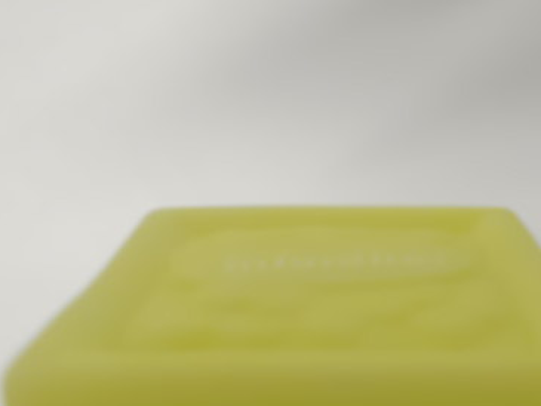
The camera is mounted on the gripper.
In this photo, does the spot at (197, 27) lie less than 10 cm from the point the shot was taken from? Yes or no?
No
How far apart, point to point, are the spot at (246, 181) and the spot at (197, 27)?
6.3 cm
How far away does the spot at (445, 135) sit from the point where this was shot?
29.9 cm
